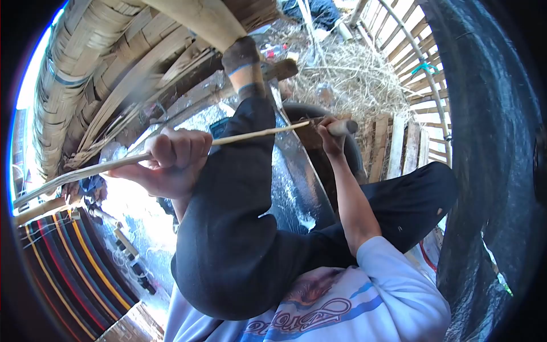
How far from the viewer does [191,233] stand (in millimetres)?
137

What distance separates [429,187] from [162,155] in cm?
43.7

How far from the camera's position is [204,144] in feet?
0.588

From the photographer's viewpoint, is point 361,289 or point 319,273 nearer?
point 361,289

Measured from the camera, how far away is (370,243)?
0.292 m

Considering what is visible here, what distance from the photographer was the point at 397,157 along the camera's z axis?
27.70 inches

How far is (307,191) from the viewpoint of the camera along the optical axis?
0.514 meters

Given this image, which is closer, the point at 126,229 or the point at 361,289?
the point at 361,289

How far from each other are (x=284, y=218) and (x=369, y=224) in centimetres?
27.5

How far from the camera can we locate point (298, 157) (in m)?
0.503

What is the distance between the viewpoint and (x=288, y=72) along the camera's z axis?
47.6 centimetres

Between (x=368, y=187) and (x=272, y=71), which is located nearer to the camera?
(x=272, y=71)

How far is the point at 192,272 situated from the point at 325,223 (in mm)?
477

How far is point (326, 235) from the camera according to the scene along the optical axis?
439 millimetres

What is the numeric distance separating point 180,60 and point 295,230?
61.6 centimetres

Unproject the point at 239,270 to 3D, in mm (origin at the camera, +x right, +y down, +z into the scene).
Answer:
(-33, 85, 124)

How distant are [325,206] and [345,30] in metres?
1.127

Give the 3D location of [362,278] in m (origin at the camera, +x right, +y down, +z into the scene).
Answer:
(0.143, 0.191, 0.232)

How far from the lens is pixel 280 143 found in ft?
1.645

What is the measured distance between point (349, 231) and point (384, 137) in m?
0.574

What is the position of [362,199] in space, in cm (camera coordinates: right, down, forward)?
(19.1, 7.3, 37.0)

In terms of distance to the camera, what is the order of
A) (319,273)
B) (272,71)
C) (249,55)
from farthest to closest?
(272,71) > (249,55) > (319,273)

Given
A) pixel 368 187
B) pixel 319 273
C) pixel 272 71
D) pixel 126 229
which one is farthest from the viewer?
pixel 126 229
